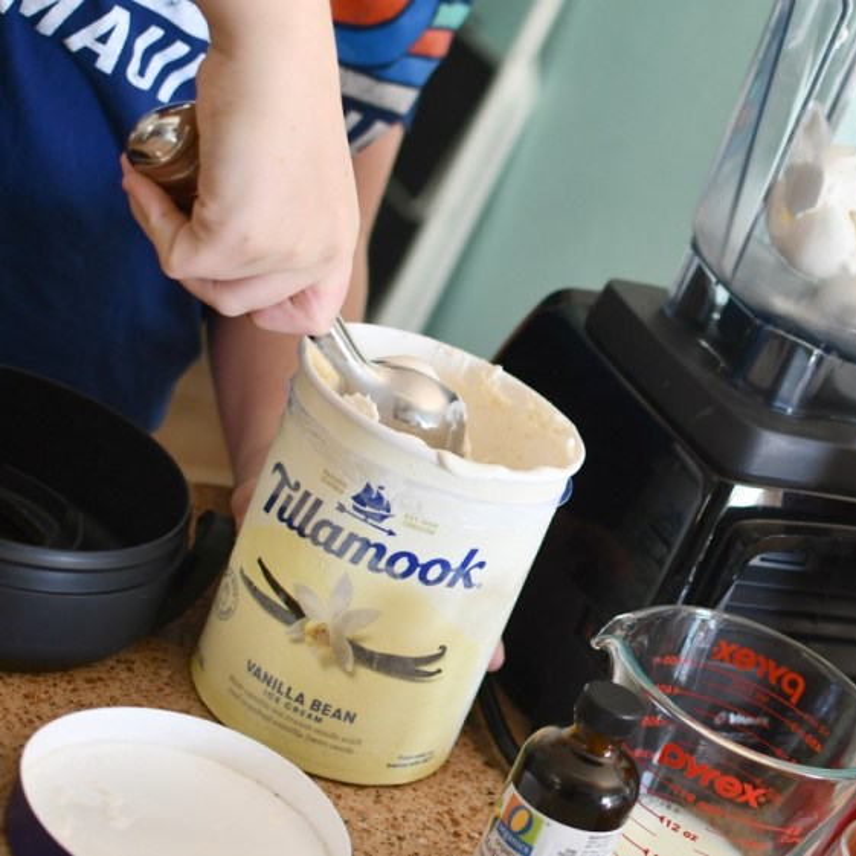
Q: Is the ice cream tub at (x=380, y=568) more than 6.9 inches wide, edge to edge? True or false?
A: false
Q: How far from the camera would you say the ice cream tub at (x=380, y=568) is?
A: About 34.0 inches.
Q: The ice cream tub at (x=380, y=568) length?
A: Looks like 6.8 inches.
Q: How long is the metal ice cream scoop at its longest point?
A: Around 7.3 inches, longest side.
Q: Tell me the distance between the camera and the metal ice cream scoop.
A: Estimated at 35.4 inches.
